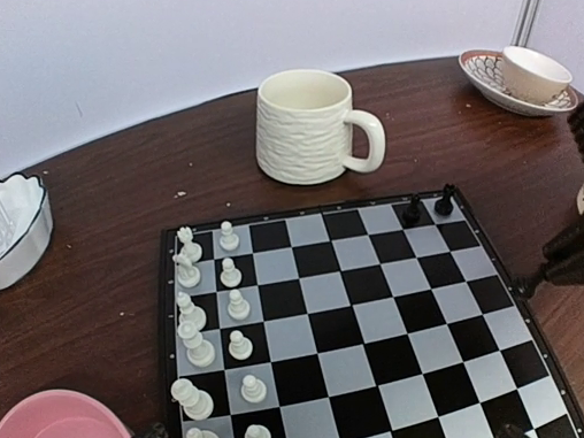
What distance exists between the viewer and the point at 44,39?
0.386 meters

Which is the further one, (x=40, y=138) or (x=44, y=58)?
(x=40, y=138)

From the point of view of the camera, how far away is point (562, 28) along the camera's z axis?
622mm

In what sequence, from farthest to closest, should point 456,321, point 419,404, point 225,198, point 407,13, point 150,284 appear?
point 407,13 > point 225,198 > point 150,284 > point 456,321 > point 419,404

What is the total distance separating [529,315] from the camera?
0.254m

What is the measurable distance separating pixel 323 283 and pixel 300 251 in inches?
1.42

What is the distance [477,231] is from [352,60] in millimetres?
409

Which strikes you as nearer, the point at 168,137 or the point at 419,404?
the point at 419,404

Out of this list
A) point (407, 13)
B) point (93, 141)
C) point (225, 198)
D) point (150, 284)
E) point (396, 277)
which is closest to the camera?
point (396, 277)

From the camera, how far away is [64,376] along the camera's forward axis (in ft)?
0.821

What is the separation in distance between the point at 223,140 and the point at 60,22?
26.7 cm

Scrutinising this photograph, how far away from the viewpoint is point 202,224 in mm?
333

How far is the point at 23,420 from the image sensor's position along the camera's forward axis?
0.197m

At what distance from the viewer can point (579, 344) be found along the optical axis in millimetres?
247

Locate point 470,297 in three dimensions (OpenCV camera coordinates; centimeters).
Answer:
(13.6, 5.9, 27.0)

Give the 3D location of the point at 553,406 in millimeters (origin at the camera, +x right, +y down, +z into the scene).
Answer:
(179, 128, 201)

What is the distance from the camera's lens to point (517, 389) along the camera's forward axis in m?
0.215

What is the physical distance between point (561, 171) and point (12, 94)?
2.346 ft

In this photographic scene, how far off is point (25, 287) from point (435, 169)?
440mm

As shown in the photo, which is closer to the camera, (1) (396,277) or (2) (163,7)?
(1) (396,277)

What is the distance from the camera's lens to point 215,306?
0.900ft

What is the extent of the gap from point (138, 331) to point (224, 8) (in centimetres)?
41.8

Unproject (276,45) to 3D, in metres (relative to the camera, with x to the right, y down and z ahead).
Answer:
(-0.027, -0.258, 0.539)
